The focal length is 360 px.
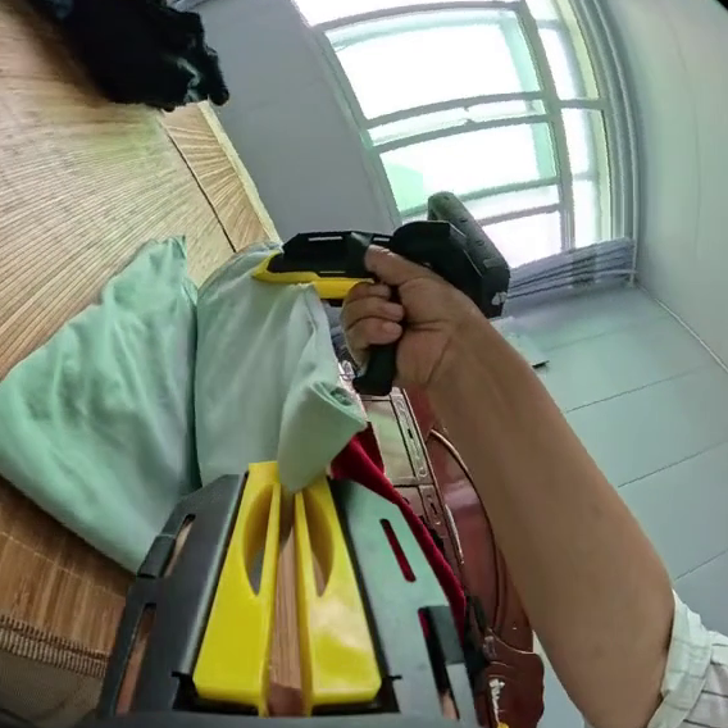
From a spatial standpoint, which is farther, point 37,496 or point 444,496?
point 444,496

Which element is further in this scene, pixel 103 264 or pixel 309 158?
pixel 309 158

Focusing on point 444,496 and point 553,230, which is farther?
point 553,230

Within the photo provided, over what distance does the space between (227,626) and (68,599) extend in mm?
171

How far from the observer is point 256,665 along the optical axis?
4.8cm

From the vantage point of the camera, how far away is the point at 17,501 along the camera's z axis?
0.409 ft

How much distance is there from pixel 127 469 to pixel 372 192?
279.2 cm

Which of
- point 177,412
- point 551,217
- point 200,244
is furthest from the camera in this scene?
point 551,217

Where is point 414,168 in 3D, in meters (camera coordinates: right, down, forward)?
(0.452, -1.569, 2.795)

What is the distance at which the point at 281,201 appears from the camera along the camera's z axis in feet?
8.186

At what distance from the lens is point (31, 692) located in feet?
0.272

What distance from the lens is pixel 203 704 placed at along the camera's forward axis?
40mm

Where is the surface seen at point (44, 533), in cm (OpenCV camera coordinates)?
(-17.8, 8.4, 13.3)

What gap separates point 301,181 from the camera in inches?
96.72

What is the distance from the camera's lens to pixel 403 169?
2.775m

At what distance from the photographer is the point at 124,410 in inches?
8.84

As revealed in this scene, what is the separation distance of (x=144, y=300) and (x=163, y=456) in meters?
0.154

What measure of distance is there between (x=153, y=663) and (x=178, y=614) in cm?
1.2

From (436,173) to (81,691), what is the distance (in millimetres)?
3356

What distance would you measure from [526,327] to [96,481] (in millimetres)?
3538

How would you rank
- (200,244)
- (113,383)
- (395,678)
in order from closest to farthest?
(395,678), (113,383), (200,244)

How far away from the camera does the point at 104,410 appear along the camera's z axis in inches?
8.14

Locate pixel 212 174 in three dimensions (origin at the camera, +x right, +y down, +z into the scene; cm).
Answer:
(-39.7, -57.6, 95.3)
